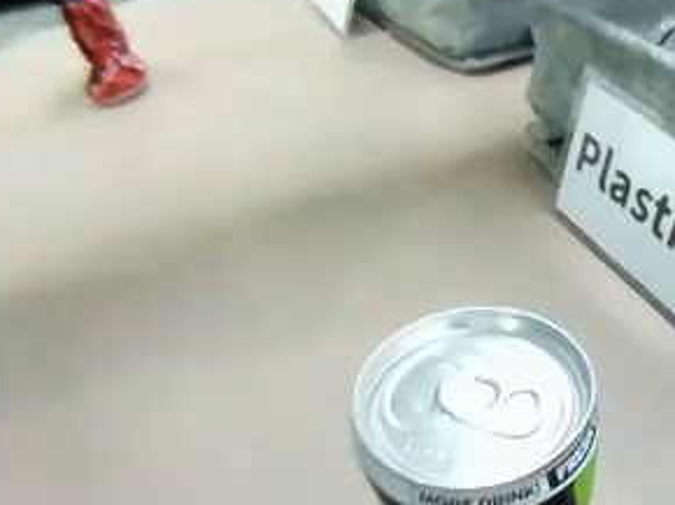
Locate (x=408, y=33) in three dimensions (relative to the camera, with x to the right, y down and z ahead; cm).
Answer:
(4.8, -16.4, 61.6)

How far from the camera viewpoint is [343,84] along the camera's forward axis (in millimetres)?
586

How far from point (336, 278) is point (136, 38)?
41.2cm

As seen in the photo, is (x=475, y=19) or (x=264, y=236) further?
(x=475, y=19)

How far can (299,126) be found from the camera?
1.802ft

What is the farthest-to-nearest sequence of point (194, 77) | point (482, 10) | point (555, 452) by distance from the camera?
point (194, 77), point (482, 10), point (555, 452)

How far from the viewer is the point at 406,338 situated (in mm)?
192

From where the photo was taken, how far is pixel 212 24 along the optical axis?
2.365 feet

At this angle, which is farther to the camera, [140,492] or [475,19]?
[475,19]

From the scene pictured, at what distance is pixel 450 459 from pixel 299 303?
0.247 metres

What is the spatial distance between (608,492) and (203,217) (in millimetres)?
280

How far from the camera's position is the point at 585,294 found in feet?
1.265

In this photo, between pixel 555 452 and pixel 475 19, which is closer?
pixel 555 452

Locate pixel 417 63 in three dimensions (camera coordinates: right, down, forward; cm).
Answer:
(5.4, -13.6, 59.6)

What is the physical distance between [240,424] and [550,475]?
0.213 m

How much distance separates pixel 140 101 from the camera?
0.622 meters

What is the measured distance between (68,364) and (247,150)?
7.48 inches

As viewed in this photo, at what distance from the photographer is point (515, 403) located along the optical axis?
0.175 meters

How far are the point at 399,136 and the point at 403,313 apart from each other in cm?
16.3

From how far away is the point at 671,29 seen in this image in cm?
48.7

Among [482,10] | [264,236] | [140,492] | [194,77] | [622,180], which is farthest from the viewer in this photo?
[194,77]

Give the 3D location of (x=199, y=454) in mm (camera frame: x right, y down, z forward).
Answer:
(-60, 83, 346)

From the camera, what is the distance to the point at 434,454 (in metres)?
0.168
